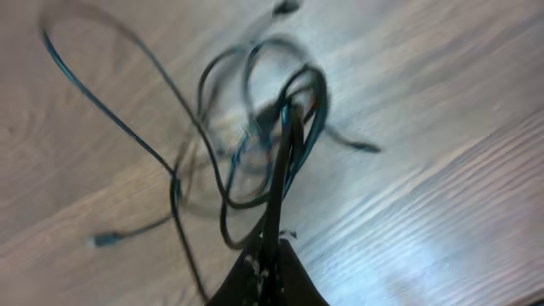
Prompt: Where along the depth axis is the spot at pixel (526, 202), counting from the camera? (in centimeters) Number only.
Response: 30.9

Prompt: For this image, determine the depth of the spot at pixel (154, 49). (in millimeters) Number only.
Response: 319

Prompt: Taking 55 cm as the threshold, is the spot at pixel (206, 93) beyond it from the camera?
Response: No

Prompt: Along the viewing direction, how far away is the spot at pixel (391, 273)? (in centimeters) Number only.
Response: 33.0

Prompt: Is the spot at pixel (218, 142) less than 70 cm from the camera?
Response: Yes

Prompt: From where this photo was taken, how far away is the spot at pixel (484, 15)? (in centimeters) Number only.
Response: 29.0

